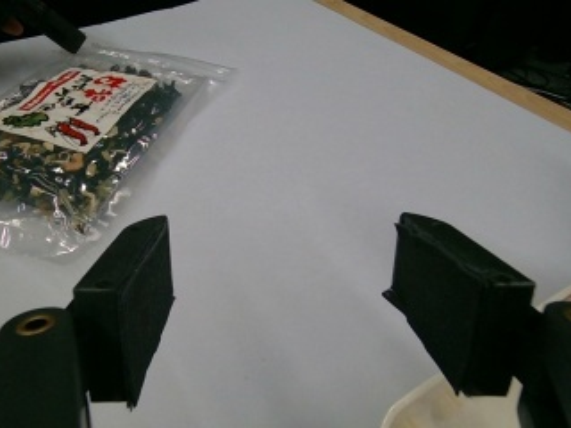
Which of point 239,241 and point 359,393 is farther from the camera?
point 239,241

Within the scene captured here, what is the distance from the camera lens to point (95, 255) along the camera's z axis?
246mm

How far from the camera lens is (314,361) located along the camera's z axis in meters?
0.212

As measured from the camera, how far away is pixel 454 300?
7.9 centimetres

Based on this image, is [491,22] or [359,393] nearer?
[359,393]

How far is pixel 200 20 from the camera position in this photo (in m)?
0.496

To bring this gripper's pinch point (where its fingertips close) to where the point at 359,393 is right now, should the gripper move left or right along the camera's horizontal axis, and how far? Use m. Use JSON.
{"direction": "right", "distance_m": 0.039}

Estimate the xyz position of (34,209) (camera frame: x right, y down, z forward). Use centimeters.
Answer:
(-18.4, -0.3, 26.7)

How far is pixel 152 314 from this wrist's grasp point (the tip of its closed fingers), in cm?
4.4

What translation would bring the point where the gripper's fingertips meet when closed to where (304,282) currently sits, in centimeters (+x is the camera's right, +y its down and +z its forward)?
(1.3, 3.5, 13.3)

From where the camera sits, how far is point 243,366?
0.207 meters

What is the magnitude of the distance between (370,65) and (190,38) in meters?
0.215

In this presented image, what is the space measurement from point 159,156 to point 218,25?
259 mm

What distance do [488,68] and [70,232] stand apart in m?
1.868

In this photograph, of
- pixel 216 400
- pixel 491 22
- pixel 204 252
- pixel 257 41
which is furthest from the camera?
pixel 491 22

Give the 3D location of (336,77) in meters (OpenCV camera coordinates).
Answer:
(0.053, -0.146, 0.420)

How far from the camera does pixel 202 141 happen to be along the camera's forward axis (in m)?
0.333

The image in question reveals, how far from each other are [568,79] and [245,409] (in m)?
2.169

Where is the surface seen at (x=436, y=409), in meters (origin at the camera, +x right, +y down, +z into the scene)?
(0.070, 0.092, 0.188)

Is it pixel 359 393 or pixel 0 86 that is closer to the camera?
pixel 359 393

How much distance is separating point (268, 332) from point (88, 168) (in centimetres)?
18.8

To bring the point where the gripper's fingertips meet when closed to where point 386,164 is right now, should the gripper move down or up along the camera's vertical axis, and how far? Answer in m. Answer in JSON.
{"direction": "up", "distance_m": 0.049}

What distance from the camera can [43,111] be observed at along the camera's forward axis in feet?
1.045

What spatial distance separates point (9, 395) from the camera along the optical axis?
0.047 meters

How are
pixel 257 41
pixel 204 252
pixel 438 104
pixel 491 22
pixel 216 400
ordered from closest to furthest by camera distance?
pixel 216 400 < pixel 204 252 < pixel 438 104 < pixel 257 41 < pixel 491 22

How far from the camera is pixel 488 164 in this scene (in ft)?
1.108

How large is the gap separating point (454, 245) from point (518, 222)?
0.816 ft
